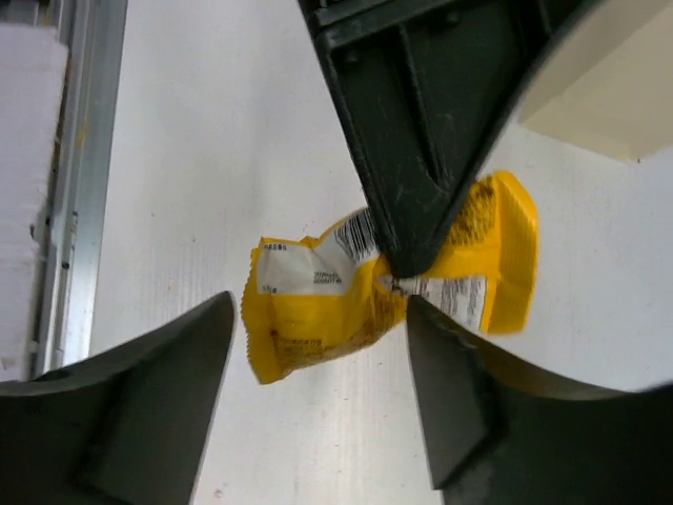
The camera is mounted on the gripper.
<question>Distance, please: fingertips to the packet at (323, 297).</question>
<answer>0.3cm</answer>
